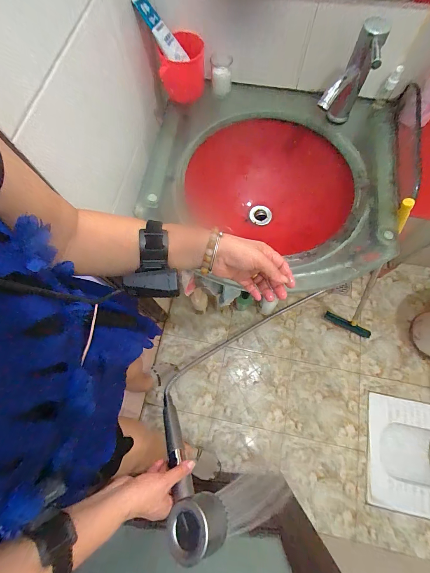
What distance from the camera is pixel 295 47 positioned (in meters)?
0.705

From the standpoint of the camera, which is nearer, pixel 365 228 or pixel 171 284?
pixel 171 284

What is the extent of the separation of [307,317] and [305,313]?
0.023 meters

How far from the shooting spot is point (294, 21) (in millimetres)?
609

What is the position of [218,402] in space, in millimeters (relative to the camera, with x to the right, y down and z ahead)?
(14, 509, 1144)

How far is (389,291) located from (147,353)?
1200 mm

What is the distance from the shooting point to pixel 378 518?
3.318 ft

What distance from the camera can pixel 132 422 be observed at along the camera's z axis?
0.672m

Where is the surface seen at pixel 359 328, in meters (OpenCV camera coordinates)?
(0.680, 0.198, 1.227)

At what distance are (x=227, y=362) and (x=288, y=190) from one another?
31.20 inches

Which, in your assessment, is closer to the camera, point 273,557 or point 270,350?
point 273,557

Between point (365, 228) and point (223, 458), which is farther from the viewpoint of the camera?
point (223, 458)

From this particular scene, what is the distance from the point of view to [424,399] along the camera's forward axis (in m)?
1.148

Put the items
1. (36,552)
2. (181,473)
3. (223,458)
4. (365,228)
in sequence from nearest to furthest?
(36,552)
(181,473)
(365,228)
(223,458)

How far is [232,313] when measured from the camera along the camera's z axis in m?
1.280

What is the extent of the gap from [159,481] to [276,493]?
481 mm

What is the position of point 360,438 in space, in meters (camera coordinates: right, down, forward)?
(0.607, 0.634, 1.093)

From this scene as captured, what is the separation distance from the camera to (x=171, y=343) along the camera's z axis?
1.222 metres

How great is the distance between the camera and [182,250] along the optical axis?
1.133ft

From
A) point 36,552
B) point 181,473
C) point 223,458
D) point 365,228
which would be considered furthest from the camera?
point 223,458

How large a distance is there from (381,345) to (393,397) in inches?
8.74

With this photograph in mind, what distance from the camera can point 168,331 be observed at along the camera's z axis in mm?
1244

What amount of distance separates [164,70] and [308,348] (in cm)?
113.9
